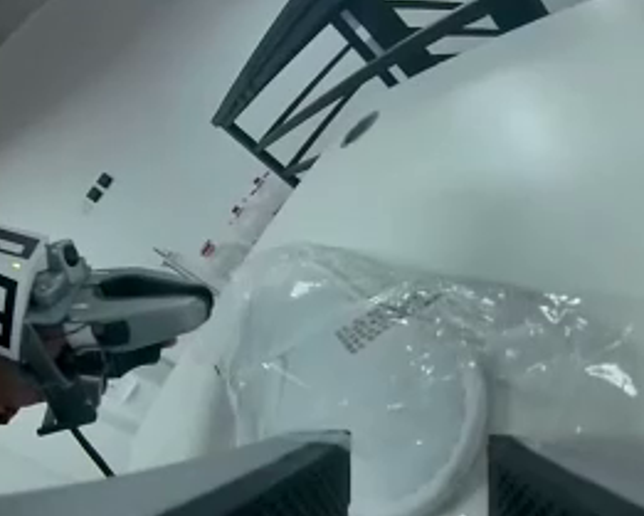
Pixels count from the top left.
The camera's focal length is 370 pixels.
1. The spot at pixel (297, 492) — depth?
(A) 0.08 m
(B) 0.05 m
A
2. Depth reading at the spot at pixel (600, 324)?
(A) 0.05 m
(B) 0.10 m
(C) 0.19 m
B
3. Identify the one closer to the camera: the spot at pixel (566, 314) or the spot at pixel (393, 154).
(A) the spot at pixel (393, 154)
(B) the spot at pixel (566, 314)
B
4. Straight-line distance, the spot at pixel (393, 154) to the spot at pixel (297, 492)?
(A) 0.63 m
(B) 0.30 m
B
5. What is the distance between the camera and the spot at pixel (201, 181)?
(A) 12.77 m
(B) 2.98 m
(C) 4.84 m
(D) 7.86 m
B
